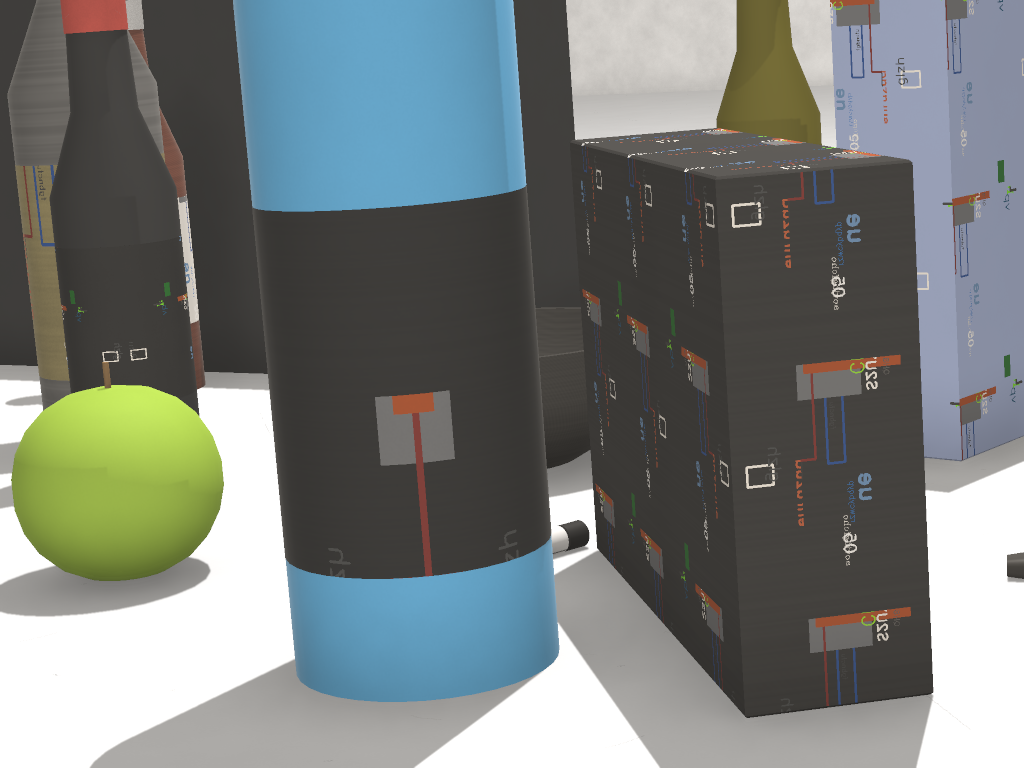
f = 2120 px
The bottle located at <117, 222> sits 98 cm from the camera.
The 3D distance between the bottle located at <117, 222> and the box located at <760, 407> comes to 46 cm.
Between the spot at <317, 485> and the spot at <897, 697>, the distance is 19 cm.
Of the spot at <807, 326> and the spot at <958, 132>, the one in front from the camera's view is the spot at <807, 326>.
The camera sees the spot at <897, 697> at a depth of 63 cm.
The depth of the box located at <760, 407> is 61 cm.
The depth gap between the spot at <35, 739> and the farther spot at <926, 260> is 27 cm.
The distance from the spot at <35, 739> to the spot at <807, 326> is 27 cm.
